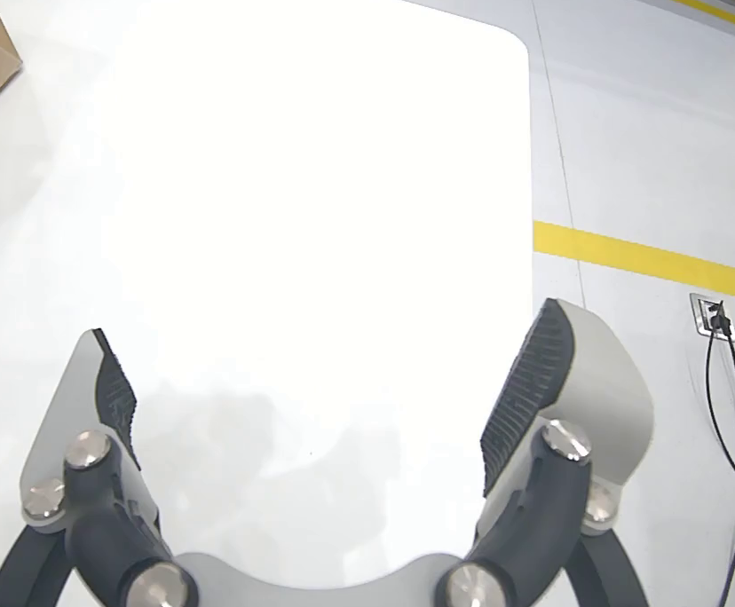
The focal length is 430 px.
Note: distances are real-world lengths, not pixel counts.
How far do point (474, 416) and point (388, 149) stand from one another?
192mm

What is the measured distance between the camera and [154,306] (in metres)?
0.24

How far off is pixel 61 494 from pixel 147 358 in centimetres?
16.5

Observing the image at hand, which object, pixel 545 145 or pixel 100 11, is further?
pixel 545 145

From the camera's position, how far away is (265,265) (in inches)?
10.20

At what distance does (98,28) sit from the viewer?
12.33 inches

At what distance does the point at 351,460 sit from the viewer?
0.23m

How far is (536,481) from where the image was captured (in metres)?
0.07

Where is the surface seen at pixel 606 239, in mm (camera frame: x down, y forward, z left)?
(-163, 1148, -626)

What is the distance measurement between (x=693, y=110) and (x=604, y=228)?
78.4cm

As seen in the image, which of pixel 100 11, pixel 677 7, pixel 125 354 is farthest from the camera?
pixel 677 7

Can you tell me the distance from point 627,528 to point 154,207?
0.97 meters

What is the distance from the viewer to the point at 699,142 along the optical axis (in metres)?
1.42

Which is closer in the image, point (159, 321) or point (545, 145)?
point (159, 321)

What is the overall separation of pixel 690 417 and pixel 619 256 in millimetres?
408

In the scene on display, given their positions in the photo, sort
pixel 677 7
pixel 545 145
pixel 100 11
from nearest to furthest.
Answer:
pixel 100 11
pixel 545 145
pixel 677 7

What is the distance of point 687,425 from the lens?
949 mm

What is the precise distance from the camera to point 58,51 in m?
0.30

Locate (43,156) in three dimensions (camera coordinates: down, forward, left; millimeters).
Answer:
(-95, 261, 213)

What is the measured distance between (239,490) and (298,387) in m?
0.06

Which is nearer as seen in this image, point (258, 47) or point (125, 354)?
point (125, 354)

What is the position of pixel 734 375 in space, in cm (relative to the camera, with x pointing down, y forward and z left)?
(17.2, 102.4, -85.4)

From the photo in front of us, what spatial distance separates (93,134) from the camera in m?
0.27
